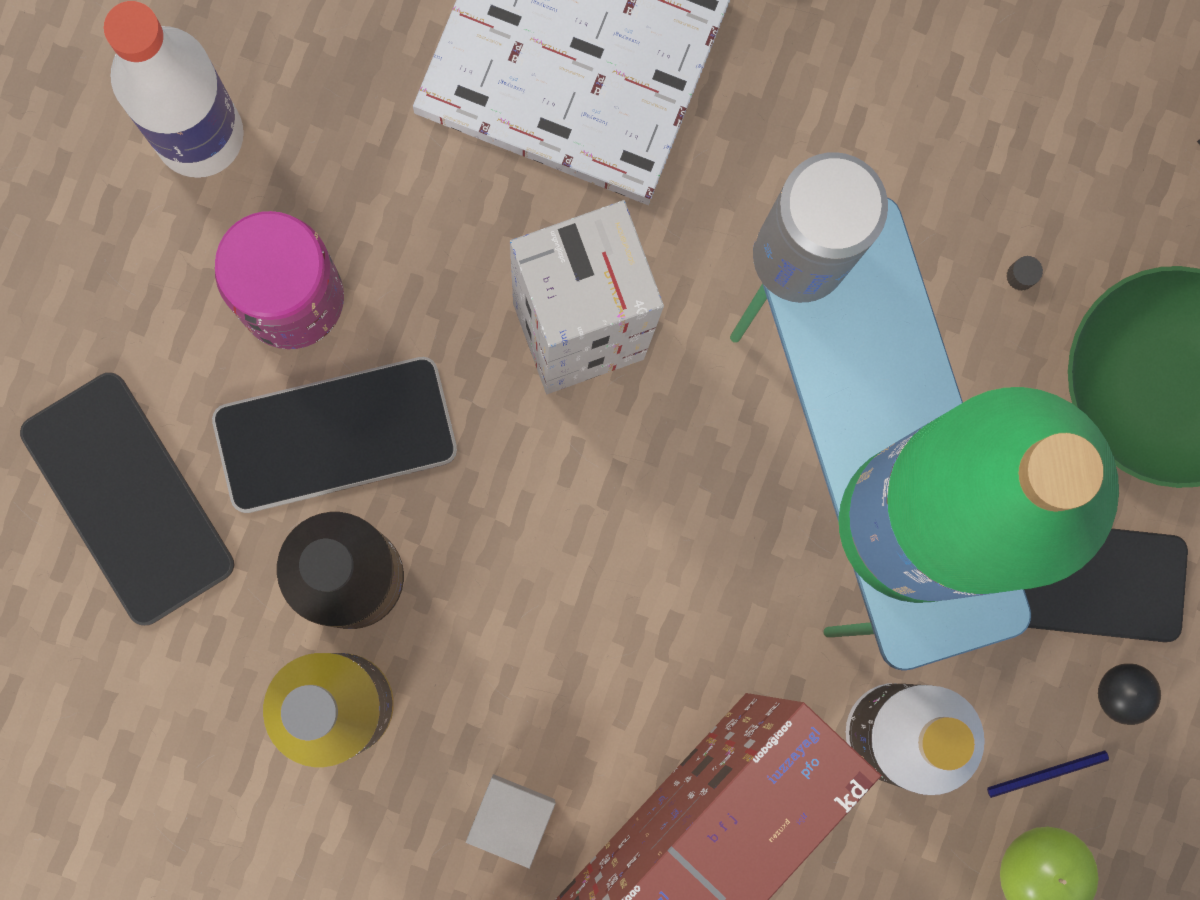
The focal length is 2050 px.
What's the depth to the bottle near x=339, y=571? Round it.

1.2 m

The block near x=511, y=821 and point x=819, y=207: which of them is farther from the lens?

the block near x=511, y=821

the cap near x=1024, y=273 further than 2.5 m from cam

no

